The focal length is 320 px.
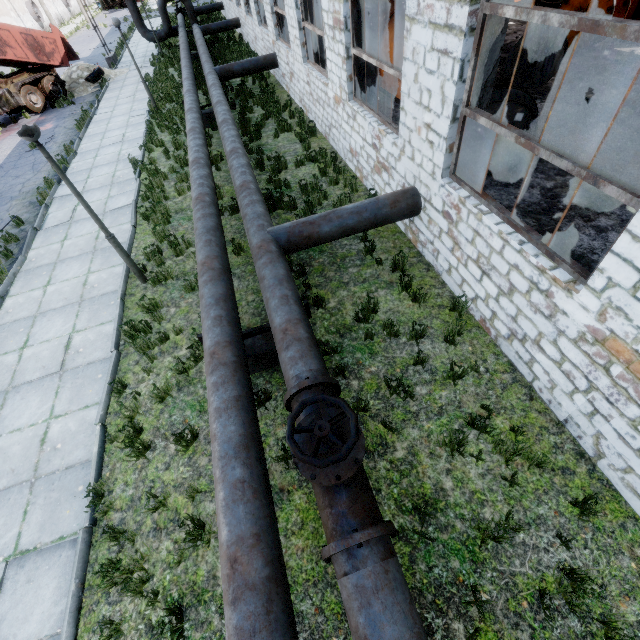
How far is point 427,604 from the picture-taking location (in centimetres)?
346

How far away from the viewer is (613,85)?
8211mm

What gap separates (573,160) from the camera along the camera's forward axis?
335 cm

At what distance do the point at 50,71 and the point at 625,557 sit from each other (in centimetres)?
2978

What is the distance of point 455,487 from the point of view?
13.5 ft

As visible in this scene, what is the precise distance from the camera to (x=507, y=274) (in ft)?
14.9

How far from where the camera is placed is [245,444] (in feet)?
11.7

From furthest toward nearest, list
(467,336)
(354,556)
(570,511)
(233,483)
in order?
(467,336)
(570,511)
(233,483)
(354,556)

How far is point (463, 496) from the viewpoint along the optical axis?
13.3 feet

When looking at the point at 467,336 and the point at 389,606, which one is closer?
the point at 389,606

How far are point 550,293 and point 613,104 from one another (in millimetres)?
7862

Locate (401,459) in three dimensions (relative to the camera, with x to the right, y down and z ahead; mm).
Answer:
(1121, 1919, 4402)

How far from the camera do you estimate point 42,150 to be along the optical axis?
17.1ft

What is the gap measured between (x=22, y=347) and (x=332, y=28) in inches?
398

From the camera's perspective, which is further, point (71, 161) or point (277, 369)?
point (71, 161)

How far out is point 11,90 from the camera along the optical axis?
17.3 m

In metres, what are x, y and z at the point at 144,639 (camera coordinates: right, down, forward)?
(-1.97, 3.59, 3.59)

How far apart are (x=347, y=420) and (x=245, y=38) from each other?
29641 millimetres

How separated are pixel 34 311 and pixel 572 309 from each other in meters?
10.2

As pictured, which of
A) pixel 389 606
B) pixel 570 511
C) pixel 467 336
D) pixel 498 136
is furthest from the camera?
pixel 498 136

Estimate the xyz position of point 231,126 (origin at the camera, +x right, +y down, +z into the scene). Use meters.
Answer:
(-2.67, -5.83, 9.64)

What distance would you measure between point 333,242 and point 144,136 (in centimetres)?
1094

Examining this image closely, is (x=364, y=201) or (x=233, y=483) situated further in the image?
(x=364, y=201)
